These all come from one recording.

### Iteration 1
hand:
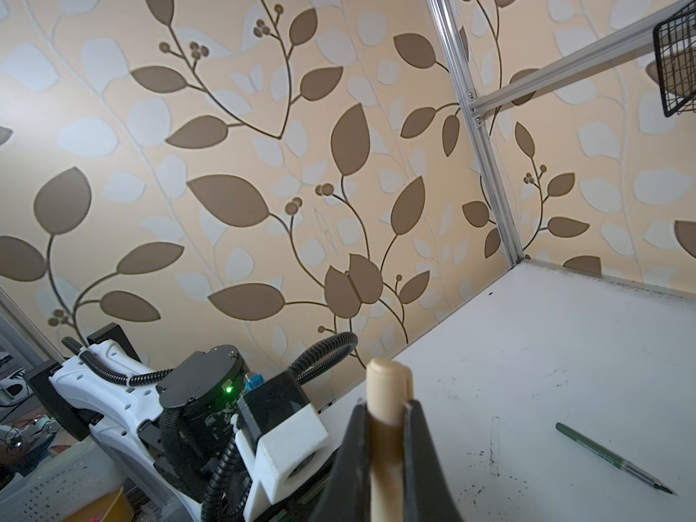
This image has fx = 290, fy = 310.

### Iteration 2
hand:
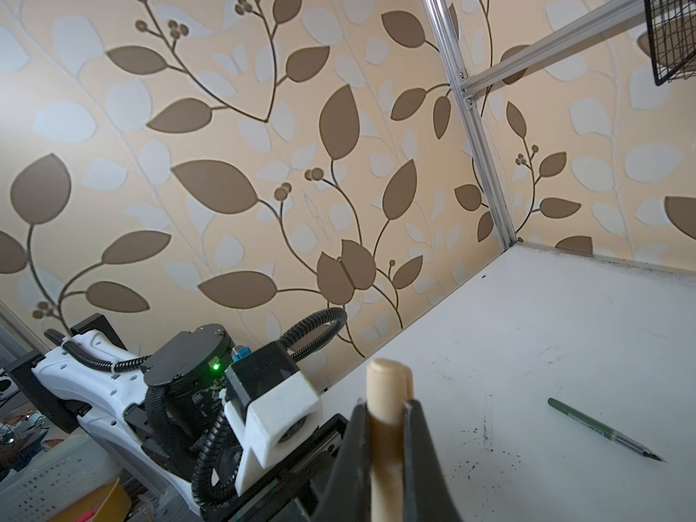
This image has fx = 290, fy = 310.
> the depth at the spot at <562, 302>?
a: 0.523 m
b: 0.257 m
a: 0.523 m
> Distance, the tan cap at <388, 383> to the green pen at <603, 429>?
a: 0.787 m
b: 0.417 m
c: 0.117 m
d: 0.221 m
b: 0.417 m
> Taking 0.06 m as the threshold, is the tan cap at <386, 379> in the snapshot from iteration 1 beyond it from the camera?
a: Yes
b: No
a: Yes
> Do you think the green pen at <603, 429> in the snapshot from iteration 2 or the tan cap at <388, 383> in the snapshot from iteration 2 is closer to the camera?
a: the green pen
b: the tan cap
b: the tan cap
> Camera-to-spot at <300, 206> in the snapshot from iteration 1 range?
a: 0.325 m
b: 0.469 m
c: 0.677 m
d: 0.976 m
c: 0.677 m
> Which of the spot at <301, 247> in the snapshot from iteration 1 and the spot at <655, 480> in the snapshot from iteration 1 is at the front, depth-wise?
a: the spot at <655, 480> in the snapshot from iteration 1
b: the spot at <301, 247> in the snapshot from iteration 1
a: the spot at <655, 480> in the snapshot from iteration 1
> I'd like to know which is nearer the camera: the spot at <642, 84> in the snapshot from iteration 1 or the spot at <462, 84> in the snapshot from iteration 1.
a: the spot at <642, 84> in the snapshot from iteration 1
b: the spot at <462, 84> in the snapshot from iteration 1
a: the spot at <642, 84> in the snapshot from iteration 1
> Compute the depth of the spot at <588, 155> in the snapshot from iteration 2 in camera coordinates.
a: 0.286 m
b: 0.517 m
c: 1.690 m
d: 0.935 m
b: 0.517 m
